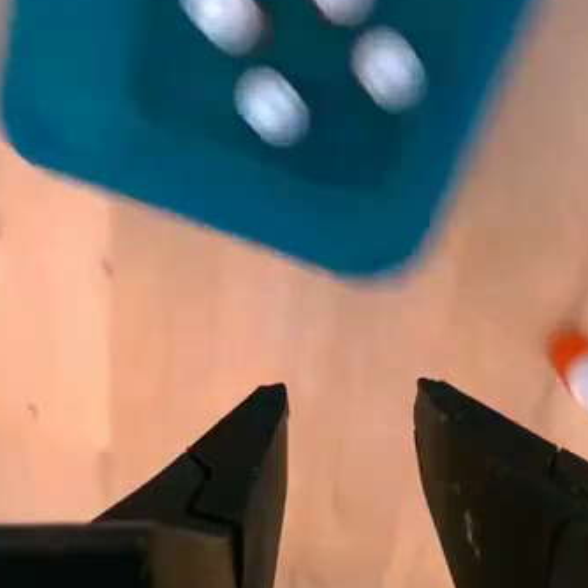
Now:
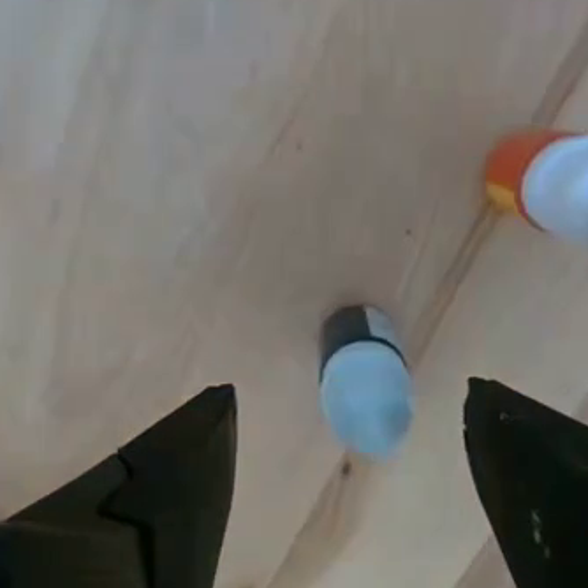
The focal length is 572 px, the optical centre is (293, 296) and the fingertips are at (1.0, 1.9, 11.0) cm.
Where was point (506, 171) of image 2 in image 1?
[557, 359]
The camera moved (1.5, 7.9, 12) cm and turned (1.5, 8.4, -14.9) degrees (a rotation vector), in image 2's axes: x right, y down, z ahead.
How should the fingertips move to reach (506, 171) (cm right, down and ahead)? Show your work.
Match in image 1: (557, 359)
Lens distortion: small
Corrected for the turn = (557, 359) rotated by (-1.5, -8.4, 14.9) degrees = (438, 423)
Shift in y = 423 − 171 = 252 px
Pixels from centre = 423 − 296 = 127 px
Depth = (focal length × move down − pixels from centre × move ahead) / shift = (572 × 7.9 − 127 × 12) / 252 = (4518.8 − 1524) / 252 = 2994.8 / 252 = 11.9 cm
Right of the camera = (x − centre x) × depth / focal length = (506 − 293) × 11.9 / 572 = 4.4 cm
Down from the camera = (y − centre y) × depth / focal length = (171 − 296) × 11.9 / 572 = -2.6 cm
From the fingertips = (right, down, depth) − fingertips = (4.4, -2.6, 11.9) − (1.0, 1.9, 11.0) = (3.4, -4.5, 0.9) cm
Between the fingers? no
